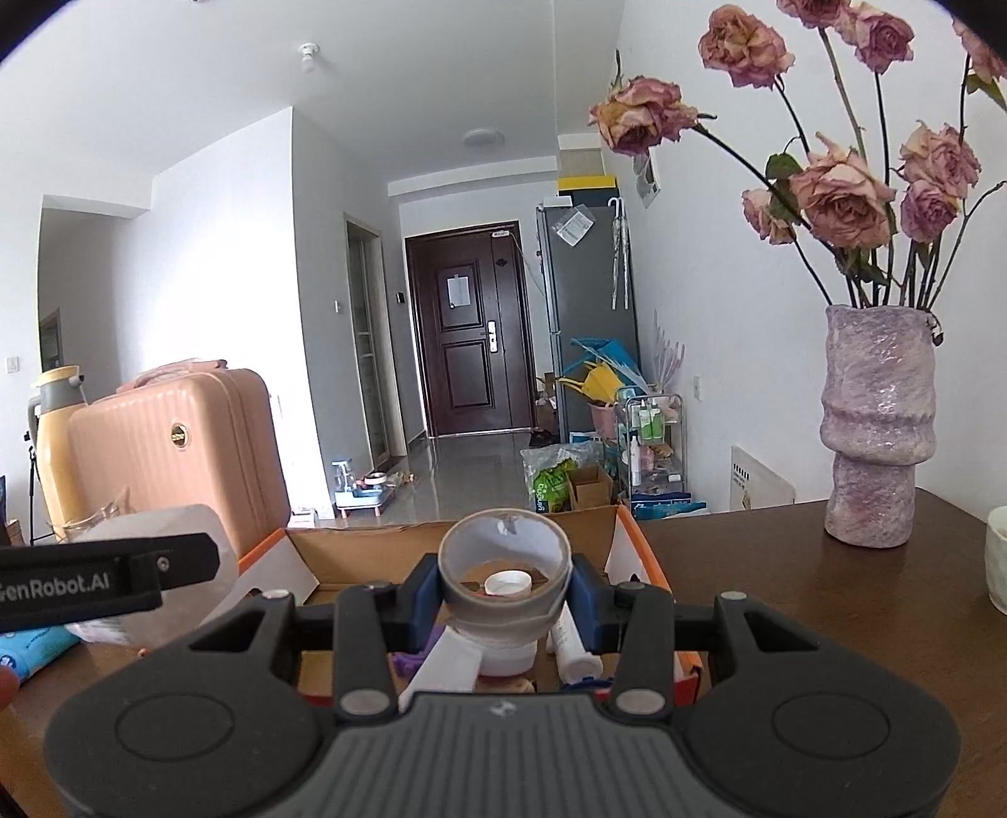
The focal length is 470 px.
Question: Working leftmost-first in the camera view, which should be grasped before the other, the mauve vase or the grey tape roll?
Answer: the grey tape roll

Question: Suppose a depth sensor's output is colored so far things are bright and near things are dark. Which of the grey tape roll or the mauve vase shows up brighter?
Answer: the mauve vase

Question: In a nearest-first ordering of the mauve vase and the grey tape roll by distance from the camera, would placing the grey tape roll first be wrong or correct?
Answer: correct

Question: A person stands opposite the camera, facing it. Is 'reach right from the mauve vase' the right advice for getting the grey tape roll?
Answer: yes

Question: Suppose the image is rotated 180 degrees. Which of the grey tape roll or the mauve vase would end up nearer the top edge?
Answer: the grey tape roll

